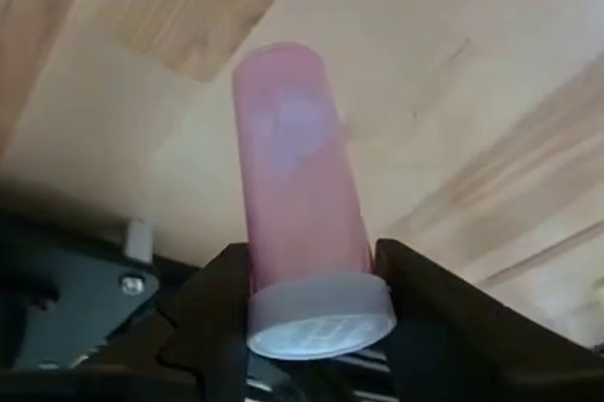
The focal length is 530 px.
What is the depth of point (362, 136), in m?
0.18
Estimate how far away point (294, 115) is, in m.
0.10
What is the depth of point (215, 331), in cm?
6.9
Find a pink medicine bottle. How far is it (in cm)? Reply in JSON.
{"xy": [297, 179], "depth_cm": 9.8}
